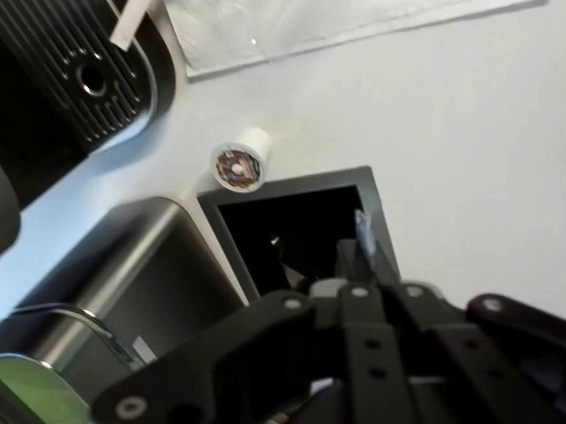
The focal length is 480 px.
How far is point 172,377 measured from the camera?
9.1 cm

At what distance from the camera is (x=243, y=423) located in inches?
4.14

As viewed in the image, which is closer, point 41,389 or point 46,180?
point 41,389

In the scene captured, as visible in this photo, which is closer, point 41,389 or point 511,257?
point 41,389

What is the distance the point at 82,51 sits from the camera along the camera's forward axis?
1.287 ft

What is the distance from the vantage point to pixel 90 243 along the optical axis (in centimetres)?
47.4

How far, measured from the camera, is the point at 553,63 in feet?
1.102

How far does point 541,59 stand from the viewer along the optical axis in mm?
336

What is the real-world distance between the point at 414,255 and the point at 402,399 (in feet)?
1.294

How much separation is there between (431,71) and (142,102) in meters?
0.236

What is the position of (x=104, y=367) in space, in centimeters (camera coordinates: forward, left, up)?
(38.7, 14.7, -12.9)

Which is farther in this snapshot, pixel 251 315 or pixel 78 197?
pixel 78 197

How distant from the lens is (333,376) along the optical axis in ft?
0.347

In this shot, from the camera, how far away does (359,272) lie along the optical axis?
0.143 metres

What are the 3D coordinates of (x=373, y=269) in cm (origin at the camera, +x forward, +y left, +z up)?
(14.5, -2.7, -1.7)

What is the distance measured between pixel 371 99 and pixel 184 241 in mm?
242

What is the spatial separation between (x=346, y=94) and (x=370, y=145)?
0.159 ft

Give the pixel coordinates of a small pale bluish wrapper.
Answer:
(364, 228)
